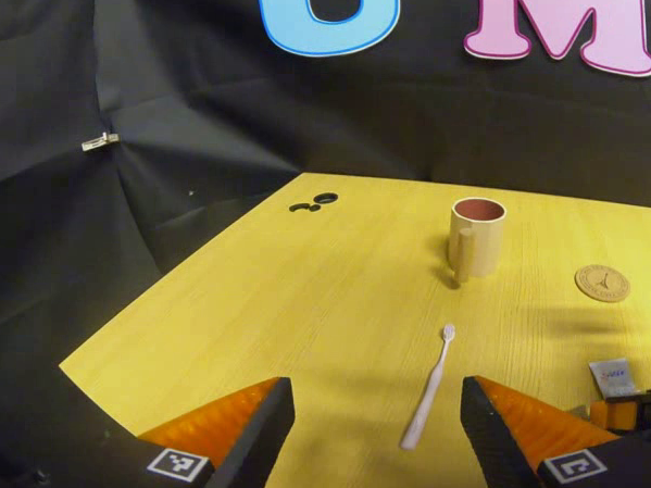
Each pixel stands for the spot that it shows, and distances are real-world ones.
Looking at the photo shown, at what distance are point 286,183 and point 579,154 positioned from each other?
691mm

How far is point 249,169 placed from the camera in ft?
2.715

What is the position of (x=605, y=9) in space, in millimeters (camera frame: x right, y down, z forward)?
(443, -447, 298)

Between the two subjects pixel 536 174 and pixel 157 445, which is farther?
pixel 536 174

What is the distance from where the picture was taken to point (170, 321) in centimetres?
46.4

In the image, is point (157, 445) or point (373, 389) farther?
point (373, 389)

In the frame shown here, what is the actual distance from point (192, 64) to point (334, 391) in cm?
78.4

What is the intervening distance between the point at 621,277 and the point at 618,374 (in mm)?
210

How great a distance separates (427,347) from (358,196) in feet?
1.519

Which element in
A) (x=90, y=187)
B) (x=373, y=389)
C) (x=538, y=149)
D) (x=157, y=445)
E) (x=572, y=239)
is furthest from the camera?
(x=90, y=187)

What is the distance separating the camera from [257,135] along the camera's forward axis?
2.555 feet

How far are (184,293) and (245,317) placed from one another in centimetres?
13.2

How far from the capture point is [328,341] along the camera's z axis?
40.4cm

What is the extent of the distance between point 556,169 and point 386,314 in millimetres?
500

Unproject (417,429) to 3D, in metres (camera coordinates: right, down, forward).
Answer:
(0.079, 0.201, 0.277)

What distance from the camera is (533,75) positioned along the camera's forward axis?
0.464 metres

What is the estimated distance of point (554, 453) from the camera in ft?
0.231

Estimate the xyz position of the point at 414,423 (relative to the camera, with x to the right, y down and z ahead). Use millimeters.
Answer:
(77, 196, 284)

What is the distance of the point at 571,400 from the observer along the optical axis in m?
0.259

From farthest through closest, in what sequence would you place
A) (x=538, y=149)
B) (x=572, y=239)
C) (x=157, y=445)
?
(x=538, y=149) > (x=572, y=239) > (x=157, y=445)

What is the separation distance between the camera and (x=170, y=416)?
319 millimetres

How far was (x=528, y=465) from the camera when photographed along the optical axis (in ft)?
0.229
